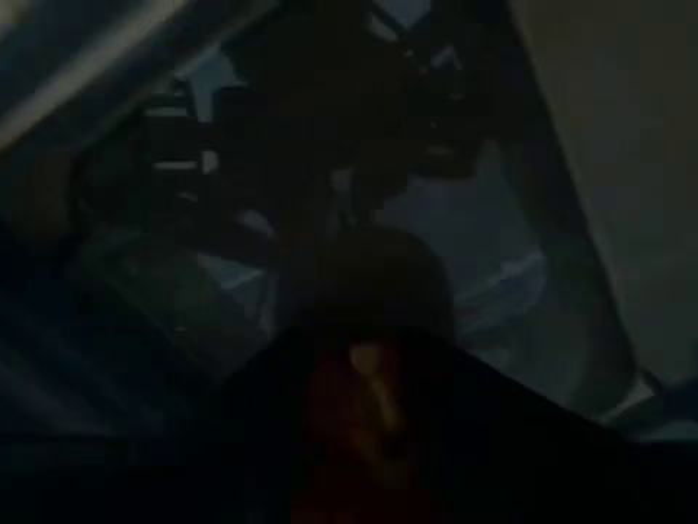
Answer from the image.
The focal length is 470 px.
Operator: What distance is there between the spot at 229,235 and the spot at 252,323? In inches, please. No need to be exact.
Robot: 1 inch
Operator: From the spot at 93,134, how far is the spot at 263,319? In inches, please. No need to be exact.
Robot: 3 inches
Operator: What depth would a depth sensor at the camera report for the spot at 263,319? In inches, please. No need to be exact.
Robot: 5 inches
